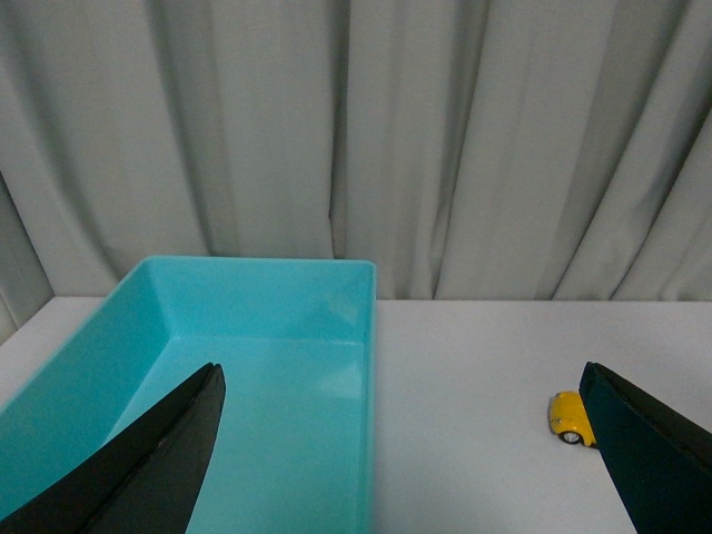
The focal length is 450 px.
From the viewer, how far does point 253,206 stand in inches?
18.92

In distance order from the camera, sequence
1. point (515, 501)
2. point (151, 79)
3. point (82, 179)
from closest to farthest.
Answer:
point (515, 501)
point (151, 79)
point (82, 179)

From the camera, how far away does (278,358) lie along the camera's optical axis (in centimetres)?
47.0

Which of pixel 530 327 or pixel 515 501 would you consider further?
pixel 530 327

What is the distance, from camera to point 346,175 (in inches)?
18.43

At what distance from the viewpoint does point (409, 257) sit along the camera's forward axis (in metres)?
0.533

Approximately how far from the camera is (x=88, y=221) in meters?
0.510

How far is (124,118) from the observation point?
43.1 cm

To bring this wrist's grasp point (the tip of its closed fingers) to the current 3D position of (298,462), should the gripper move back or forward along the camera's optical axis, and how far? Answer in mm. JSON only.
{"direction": "forward", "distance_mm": 265}

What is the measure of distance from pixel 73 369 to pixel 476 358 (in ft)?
1.236

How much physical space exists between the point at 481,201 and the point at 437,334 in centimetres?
15.7

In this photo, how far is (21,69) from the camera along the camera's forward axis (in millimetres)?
420

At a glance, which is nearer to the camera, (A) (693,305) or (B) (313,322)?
(B) (313,322)

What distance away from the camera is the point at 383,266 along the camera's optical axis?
1.752ft

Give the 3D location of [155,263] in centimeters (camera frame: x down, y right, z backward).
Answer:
(-1.1, -20.3, -44.8)

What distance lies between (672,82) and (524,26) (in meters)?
0.157

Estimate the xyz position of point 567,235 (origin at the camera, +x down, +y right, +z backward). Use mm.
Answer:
(-45, 252, -524)

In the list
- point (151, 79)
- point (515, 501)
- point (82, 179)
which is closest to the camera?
point (515, 501)

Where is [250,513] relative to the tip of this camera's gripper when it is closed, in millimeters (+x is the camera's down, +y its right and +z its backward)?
(158, -87, -228)

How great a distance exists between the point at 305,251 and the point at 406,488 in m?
0.270

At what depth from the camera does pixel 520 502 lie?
1.134 feet

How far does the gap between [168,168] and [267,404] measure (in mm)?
260

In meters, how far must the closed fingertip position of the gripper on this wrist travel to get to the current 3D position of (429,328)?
0.430

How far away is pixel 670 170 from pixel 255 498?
1.741 ft

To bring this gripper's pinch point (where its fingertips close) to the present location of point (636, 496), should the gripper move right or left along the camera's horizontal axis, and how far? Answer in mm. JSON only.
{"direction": "right", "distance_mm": 45}

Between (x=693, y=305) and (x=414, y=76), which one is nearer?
(x=414, y=76)

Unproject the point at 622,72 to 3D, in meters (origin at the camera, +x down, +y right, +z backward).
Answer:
(-0.196, 0.261, -0.430)
